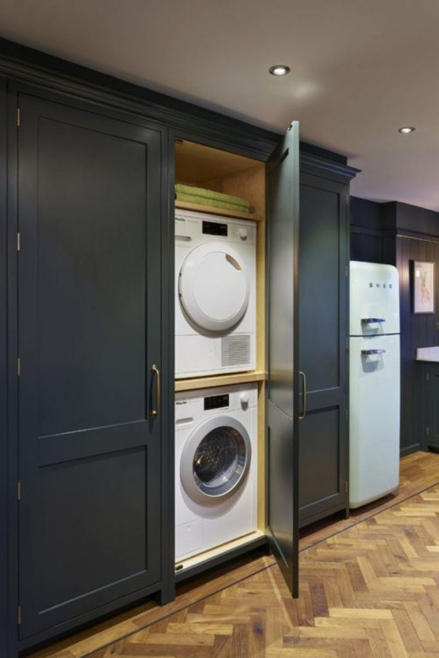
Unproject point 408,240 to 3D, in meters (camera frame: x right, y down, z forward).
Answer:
(1.82, -0.86, 4.75)

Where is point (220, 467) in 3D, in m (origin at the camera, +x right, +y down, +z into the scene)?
(0.00, 0.77, 2.74)

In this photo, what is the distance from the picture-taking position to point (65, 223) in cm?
200

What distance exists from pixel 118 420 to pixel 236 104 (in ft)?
5.27

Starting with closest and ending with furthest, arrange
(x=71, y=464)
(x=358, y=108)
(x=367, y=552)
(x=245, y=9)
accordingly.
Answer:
(x=245, y=9) → (x=71, y=464) → (x=358, y=108) → (x=367, y=552)

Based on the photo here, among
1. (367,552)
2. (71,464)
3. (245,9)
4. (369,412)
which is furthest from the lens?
(369,412)

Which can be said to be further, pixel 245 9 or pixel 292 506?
pixel 292 506

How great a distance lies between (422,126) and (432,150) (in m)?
0.45

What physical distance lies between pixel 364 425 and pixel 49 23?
2.93 metres

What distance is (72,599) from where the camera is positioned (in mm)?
2062

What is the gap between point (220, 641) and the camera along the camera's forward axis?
2.12 m

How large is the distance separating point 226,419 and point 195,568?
0.76 m

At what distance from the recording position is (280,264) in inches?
99.3

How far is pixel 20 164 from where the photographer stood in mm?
1873

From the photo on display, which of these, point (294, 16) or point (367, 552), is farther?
point (367, 552)

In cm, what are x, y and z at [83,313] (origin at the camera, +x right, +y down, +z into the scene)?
(-57, -7, 206)

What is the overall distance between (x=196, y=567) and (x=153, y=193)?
1.86 meters

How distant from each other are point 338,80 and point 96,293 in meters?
1.40

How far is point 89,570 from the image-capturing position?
211cm

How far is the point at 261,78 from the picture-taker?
213 cm

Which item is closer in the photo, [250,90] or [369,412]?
[250,90]

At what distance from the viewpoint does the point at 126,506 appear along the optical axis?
222 cm

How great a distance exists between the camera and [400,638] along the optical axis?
2137 millimetres
